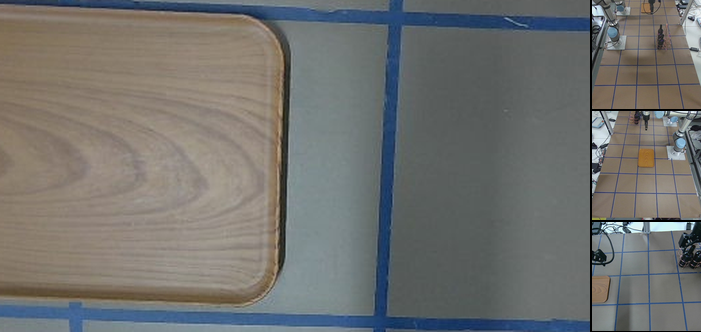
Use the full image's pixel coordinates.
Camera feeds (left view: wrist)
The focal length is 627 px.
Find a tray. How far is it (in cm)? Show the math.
Position in the image: (80, 156)
Edge pixels: (94, 299), (105, 11)
Size in the image = sqrt((105 - 94)**2 + (299 - 11)**2) = 288 px
Actual size ~ 22.3 cm
Distance from the camera = focal length * actual size / size in the image = 627 * 22.3 / 288 = 48.5 cm
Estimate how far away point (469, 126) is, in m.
0.481
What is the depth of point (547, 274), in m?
0.500
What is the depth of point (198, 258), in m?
0.492
